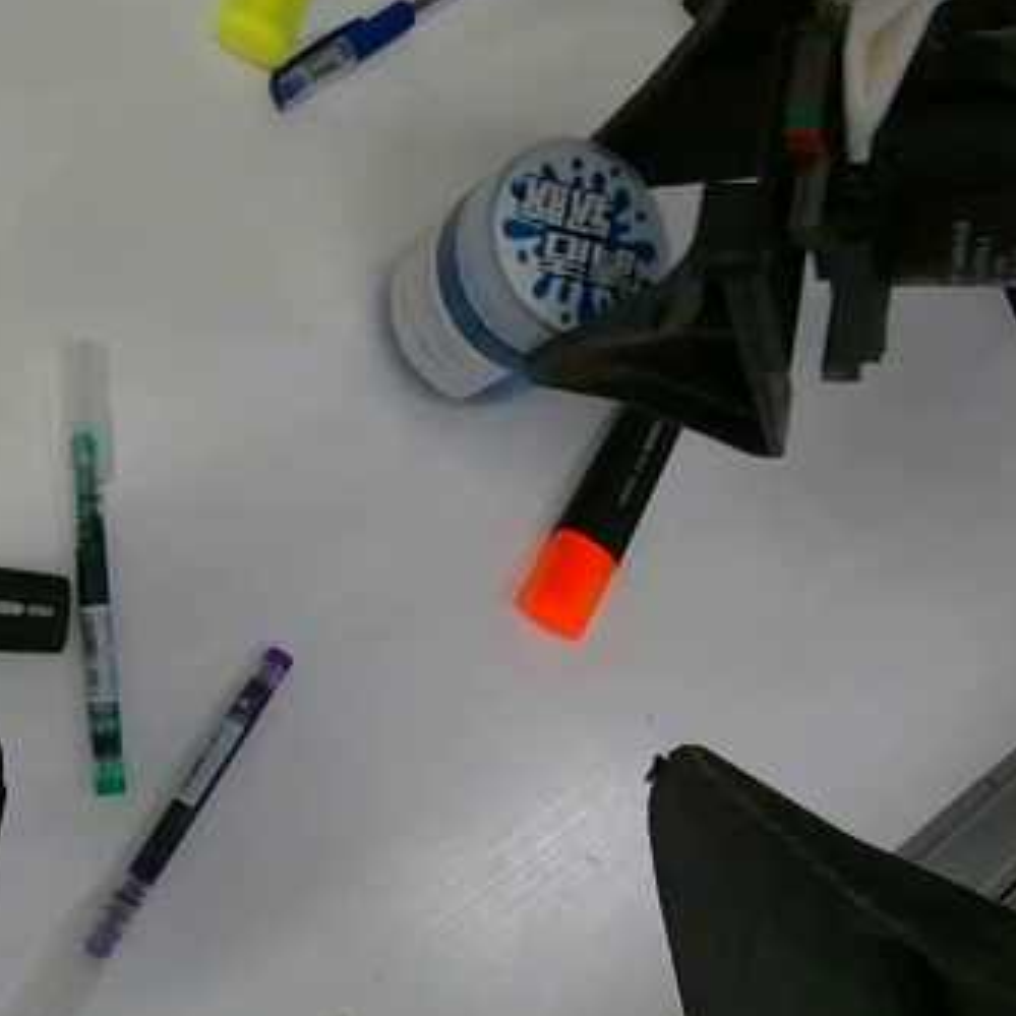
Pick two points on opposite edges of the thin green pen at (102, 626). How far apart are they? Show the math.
Actual size ≈ 14.3 cm
Edge pixels: (81, 342), (115, 795)
Size in pixels = √((115 - 81)² + (795 - 342)²) = 454 px
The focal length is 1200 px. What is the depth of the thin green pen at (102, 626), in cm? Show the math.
Depth = focal length × actual size / size in pixels = 1200 × 14.3 / 454 = 37.8 cm
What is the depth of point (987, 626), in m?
0.533
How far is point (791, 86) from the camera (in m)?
0.260
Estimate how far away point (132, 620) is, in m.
0.379
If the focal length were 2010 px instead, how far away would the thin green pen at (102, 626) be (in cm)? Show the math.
Depth = focal length × actual size / size in pixels = 2010 × 14.3 / 454 = 63.3 cm
